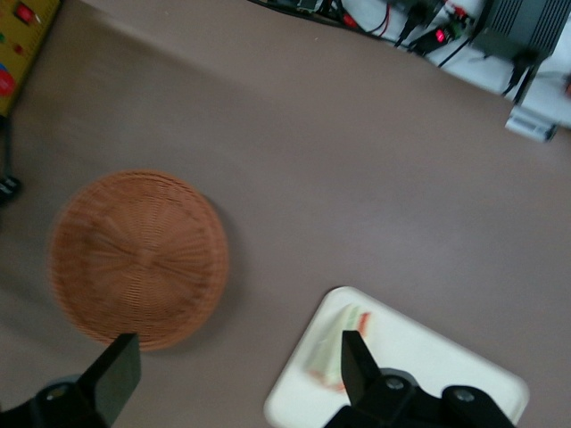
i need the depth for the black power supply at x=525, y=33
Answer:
53.6 cm
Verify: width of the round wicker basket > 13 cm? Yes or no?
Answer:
yes
